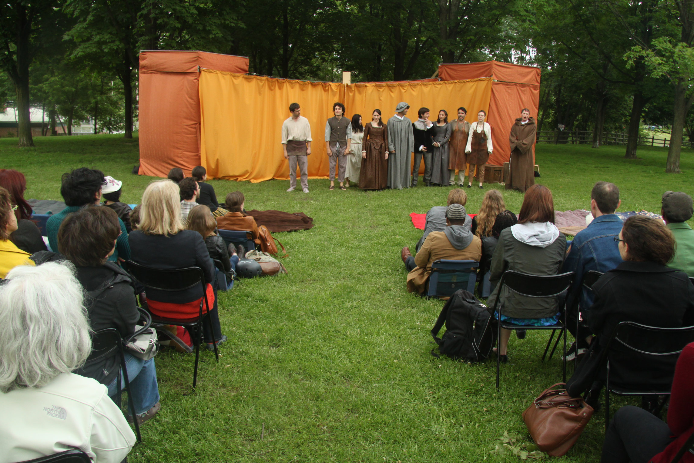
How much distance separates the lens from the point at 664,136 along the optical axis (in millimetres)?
46928

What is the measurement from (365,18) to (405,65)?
3.20 meters

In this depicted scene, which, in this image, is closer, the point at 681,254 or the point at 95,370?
the point at 95,370

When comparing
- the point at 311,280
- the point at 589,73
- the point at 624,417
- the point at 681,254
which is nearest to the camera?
the point at 624,417

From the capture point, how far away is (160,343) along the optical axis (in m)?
3.61

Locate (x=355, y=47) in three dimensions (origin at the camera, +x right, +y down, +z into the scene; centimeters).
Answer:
(35, -781, 2050)

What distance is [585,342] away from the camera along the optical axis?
3.23 metres

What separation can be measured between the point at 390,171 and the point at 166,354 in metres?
7.61

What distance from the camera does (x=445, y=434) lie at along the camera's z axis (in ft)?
9.00

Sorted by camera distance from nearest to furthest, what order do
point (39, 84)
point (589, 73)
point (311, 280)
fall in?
1. point (311, 280)
2. point (589, 73)
3. point (39, 84)

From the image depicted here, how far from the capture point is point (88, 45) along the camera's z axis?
1460cm

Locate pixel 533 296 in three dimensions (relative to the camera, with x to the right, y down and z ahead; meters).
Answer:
(1.23, 0.43, 3.17)

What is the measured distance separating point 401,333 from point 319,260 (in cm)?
207

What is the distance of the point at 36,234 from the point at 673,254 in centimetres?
408

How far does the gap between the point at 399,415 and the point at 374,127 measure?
8152mm

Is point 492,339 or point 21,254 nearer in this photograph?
point 21,254

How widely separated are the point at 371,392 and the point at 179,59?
32.8ft

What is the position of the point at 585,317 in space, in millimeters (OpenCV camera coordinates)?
(1535, 551, 3088)

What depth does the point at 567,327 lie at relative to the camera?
10.8 ft

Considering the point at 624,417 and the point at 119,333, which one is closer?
the point at 624,417

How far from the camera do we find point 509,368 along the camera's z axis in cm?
345

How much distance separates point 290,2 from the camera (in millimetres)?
18921

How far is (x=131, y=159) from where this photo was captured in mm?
14825
